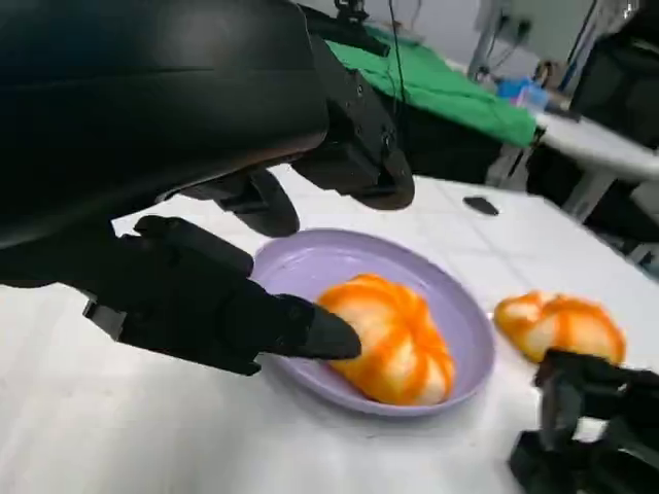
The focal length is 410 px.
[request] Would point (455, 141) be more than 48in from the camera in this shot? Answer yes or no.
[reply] no
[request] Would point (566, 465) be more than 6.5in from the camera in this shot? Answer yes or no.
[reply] yes
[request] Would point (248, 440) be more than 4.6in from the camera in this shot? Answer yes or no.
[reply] yes
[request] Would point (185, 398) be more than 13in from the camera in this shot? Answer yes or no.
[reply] no
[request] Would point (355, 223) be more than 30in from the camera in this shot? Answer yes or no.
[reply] no
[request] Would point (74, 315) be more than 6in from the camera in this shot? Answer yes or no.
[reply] yes
